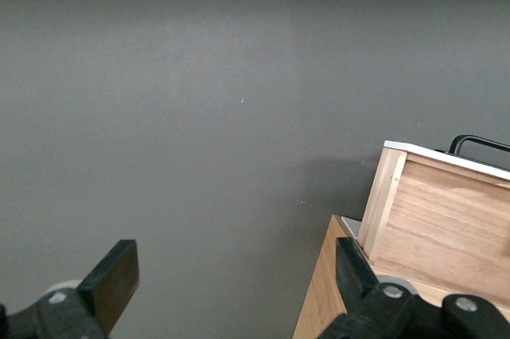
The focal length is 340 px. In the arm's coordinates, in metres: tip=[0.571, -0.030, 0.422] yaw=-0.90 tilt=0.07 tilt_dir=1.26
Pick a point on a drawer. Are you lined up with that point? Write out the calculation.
Drawer: at (450, 216)
Where the gripper would land: (264, 161)
Gap right in the image ≈ 0.256 m
Gap up in the image ≈ -0.067 m
Image right, in the arm's axes = (cos(yaw), sin(yaw)) = (cos(-0.90), sin(-0.90)) = (0.622, -0.783)
Image up, in the arm's axes = (-sin(yaw), cos(yaw)) = (0.783, 0.622)
Move = gap right × image right + gap up × image up = 0.256 × (0.622, -0.783) + (-0.067) × (0.783, 0.622) = (0.107, -0.242) m
Target = tip + move = (0.571, -0.030) + (0.107, -0.242) = (0.678, -0.272) m
Length of the move = √(0.107² + (-0.242)²) = 0.265 m
Lined up (within 0.02 m)? 0.265 ≥ 0.02, so no
